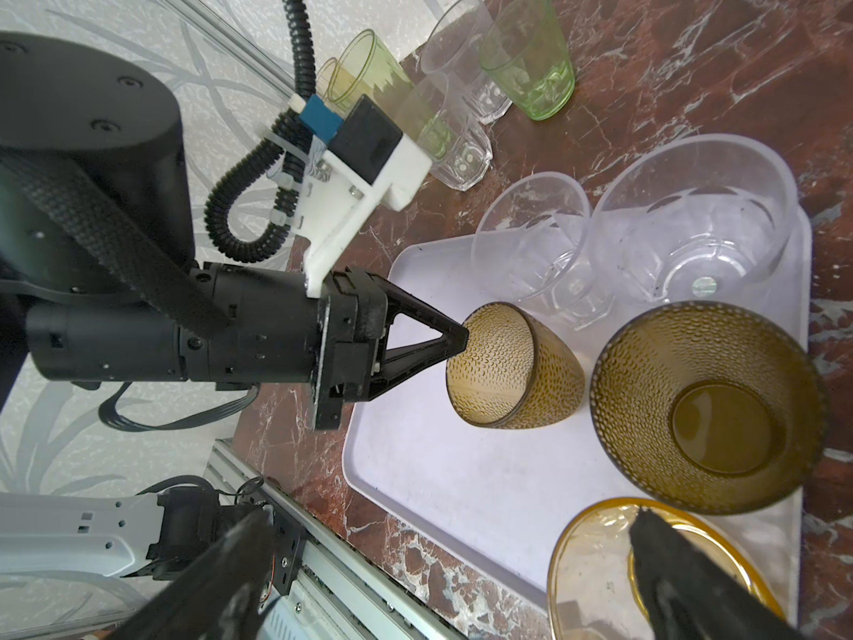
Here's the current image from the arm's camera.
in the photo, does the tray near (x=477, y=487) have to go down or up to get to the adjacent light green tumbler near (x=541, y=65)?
up

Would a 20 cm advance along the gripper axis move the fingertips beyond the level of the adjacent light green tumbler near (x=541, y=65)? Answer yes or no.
No.

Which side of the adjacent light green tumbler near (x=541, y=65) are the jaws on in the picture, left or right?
left

